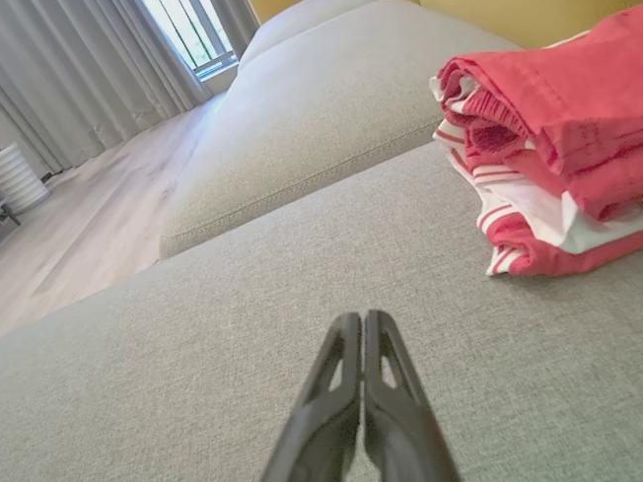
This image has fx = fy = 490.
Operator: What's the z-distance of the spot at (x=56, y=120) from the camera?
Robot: 372.0 cm.
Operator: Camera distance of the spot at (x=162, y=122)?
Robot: 373.8 cm.
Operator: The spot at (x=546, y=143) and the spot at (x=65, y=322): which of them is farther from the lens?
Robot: The spot at (x=65, y=322).
